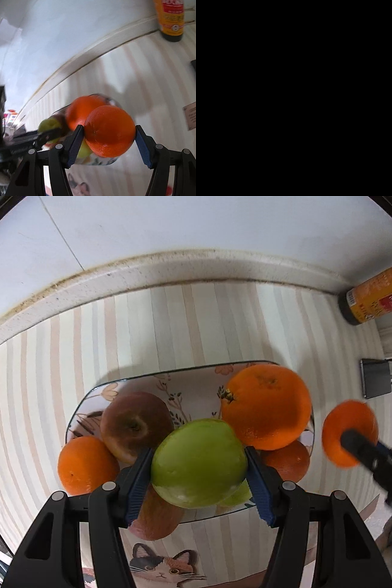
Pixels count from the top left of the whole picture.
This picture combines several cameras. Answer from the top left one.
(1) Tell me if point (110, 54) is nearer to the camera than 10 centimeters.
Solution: no
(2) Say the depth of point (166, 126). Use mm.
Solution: Roughly 148 millimeters from the viewpoint.
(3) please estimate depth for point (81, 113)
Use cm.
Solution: Somewhere near 16.4 centimeters.
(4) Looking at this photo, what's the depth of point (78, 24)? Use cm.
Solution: Roughly 17.2 centimeters.
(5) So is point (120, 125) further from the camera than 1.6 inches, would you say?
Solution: yes
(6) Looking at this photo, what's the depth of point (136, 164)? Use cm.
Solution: Its depth is about 16.2 centimeters.
